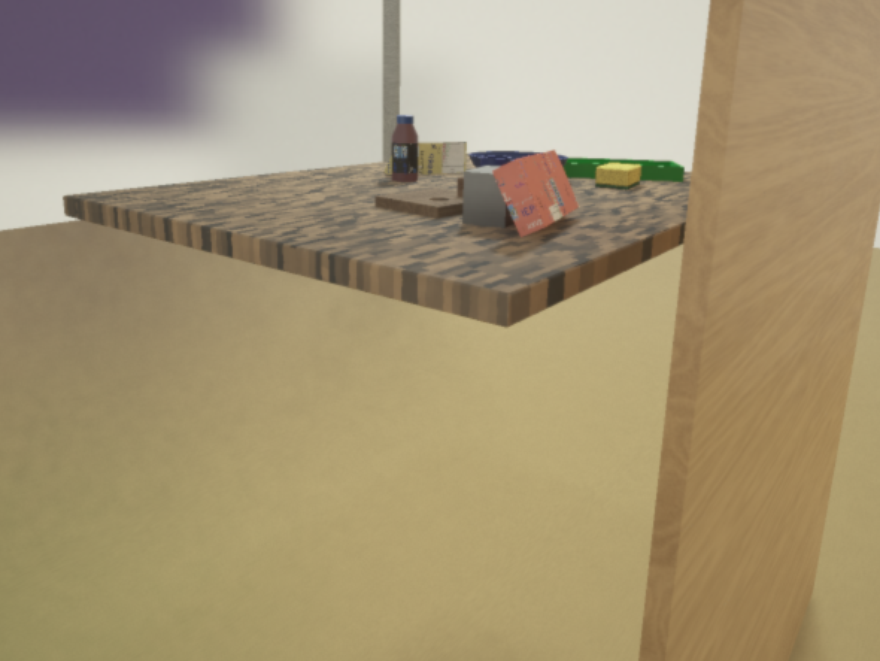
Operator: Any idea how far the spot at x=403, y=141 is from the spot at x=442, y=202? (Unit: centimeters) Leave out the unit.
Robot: 30.7
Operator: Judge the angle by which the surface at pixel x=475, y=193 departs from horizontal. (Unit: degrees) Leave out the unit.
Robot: 90
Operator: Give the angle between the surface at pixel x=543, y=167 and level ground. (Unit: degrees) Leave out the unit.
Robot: 62
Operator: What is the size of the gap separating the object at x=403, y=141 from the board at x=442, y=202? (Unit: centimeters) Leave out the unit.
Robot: 17.2
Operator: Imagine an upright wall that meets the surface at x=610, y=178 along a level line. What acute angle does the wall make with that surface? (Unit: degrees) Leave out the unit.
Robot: 0
